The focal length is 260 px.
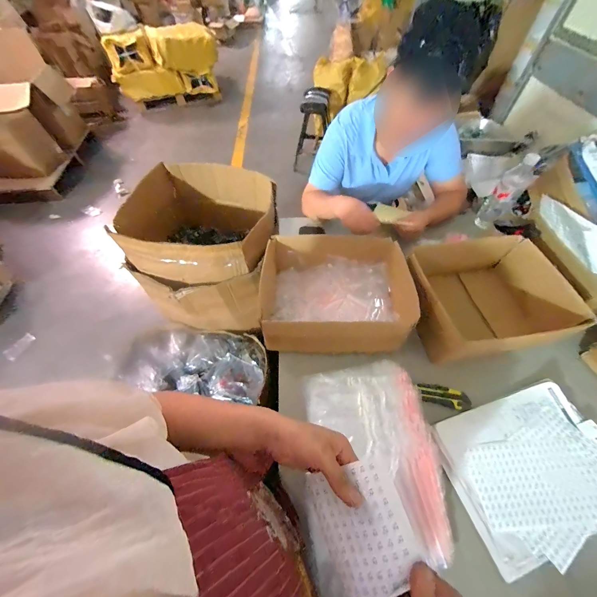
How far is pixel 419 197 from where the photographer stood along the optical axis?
4.364 ft

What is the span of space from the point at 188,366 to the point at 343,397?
742 millimetres

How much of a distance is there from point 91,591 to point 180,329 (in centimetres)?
107.5

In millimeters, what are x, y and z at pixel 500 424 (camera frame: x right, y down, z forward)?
(406, 254, 525)

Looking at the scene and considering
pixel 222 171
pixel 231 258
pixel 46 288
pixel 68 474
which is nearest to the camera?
pixel 68 474

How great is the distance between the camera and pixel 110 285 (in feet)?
5.652

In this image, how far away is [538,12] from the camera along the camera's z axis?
5.617ft

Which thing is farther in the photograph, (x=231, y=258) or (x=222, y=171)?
(x=222, y=171)

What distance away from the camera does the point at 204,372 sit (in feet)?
3.524

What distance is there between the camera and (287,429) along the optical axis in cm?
34.4

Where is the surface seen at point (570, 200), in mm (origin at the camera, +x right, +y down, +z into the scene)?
(706, -255, 680)

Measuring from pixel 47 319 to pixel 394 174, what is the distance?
2080mm

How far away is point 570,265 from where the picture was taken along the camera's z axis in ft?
2.172

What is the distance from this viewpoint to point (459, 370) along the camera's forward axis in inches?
23.12

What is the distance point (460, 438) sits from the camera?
0.514 m

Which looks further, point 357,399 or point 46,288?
point 46,288

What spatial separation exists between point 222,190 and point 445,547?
114.2 centimetres

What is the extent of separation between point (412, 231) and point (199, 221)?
0.833 metres

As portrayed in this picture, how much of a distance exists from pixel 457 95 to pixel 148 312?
1830 millimetres

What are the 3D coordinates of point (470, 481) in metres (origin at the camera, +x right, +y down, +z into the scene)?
(0.316, 0.335, 0.480)

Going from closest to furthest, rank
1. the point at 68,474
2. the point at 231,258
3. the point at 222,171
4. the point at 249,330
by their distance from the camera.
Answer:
the point at 68,474, the point at 231,258, the point at 222,171, the point at 249,330

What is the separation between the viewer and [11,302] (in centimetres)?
161.2

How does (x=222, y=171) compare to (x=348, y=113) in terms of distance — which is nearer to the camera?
(x=348, y=113)
